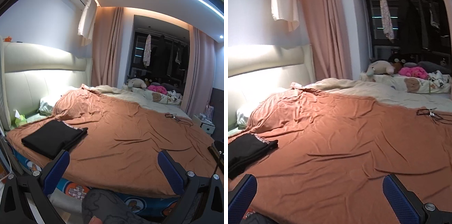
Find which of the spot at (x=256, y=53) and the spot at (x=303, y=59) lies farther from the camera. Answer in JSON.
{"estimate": "spot at (x=303, y=59)"}

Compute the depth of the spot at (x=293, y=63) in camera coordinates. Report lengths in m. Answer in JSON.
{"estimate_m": 1.77}

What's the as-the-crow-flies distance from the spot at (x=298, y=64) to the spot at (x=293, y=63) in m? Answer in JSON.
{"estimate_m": 0.09}

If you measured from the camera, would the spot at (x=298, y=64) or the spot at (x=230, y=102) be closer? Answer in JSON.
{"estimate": "spot at (x=230, y=102)"}

